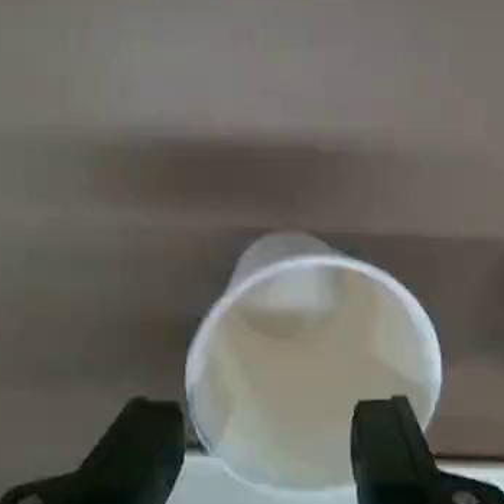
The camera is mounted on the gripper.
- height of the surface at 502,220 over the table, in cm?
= 0.0
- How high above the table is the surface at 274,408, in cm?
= 6.4
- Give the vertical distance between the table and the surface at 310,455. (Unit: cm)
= 9.0
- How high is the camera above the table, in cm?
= 26.3
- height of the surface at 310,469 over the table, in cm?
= 9.7
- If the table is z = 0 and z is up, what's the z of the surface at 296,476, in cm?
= 10.0
